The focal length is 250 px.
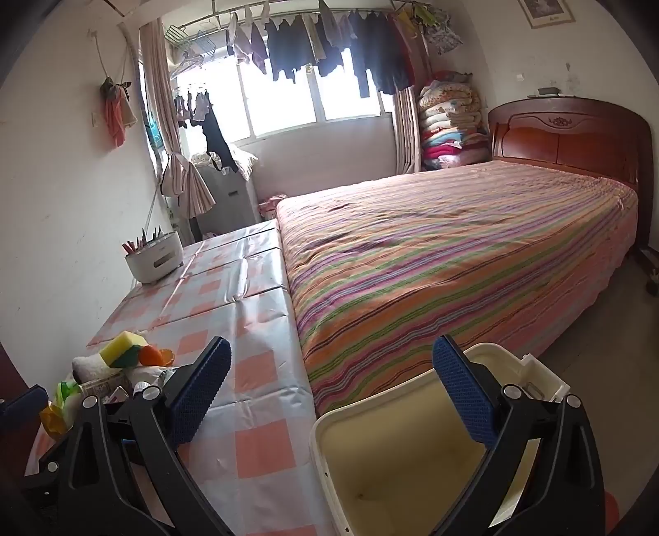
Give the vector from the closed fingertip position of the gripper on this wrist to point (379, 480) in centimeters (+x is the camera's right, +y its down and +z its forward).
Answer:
(4.9, 18.3, 6.3)

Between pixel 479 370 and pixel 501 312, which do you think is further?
pixel 501 312

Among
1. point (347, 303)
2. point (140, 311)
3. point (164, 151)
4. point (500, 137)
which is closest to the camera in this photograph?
point (347, 303)

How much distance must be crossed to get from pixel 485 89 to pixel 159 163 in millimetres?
2995

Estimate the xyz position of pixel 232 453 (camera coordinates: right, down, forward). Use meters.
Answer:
(-0.093, 0.172, 0.177)

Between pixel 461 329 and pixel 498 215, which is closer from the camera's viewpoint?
pixel 461 329

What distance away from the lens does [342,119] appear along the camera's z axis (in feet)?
8.163

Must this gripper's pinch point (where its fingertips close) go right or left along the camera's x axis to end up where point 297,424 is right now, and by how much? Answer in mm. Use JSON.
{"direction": "left", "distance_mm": 33}

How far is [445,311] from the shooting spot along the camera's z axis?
1.180 ft

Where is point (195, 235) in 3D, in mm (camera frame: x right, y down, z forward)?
(-1174, -297, 1957)

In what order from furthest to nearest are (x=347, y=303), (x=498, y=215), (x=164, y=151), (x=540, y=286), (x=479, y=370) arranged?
(x=164, y=151) → (x=498, y=215) → (x=540, y=286) → (x=347, y=303) → (x=479, y=370)

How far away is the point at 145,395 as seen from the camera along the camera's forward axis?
5.8 cm

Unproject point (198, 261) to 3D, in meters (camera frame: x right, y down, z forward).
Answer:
(-0.447, -0.028, 0.768)

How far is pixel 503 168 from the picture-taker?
4.553ft

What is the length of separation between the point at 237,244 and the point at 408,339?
26.63 inches

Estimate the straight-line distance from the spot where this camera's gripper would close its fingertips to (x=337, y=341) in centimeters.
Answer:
21.3

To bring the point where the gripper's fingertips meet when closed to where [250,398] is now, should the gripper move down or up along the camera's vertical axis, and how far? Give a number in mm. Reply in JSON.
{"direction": "down", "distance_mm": 104}

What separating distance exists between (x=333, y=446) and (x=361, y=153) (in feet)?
9.560

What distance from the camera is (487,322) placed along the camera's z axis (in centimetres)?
39.4

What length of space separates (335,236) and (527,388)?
0.551 meters

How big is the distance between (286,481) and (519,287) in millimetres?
494

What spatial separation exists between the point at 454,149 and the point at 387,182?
1298mm

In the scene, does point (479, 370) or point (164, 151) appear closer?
point (479, 370)

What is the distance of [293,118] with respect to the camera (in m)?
2.405

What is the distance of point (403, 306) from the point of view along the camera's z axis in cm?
34.8

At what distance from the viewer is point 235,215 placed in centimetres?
210.8

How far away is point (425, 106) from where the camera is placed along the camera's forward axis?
7.208ft
